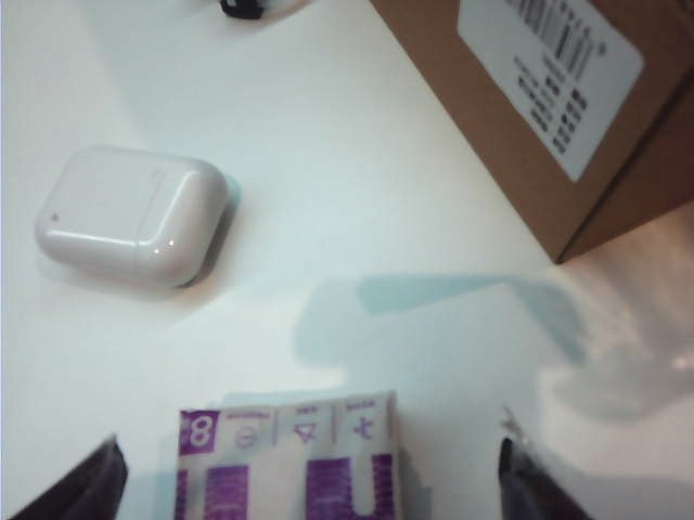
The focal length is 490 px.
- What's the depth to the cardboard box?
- It's about 117 millimetres away.
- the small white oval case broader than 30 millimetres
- yes
